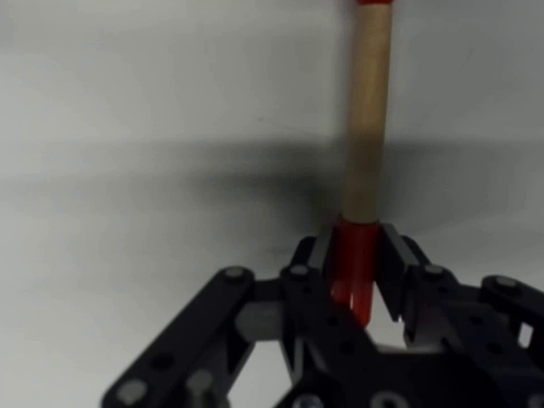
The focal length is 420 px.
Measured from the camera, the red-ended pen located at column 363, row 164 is 6 inches away.
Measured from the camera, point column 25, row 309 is 6 inches away.
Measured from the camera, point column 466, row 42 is 6 inches away.
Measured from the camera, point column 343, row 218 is 6 inches away.
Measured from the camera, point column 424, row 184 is 7 inches away.
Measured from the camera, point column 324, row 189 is 7 inches away.
